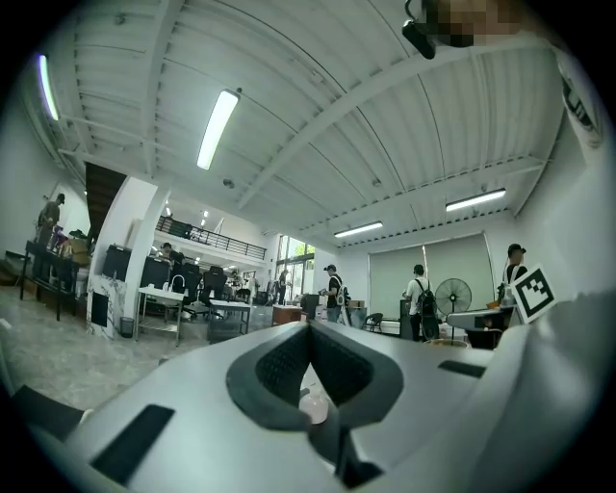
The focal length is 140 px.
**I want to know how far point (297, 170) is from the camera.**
218 cm

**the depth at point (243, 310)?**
256 cm

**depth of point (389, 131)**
134 cm

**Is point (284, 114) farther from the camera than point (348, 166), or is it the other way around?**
Point (348, 166)

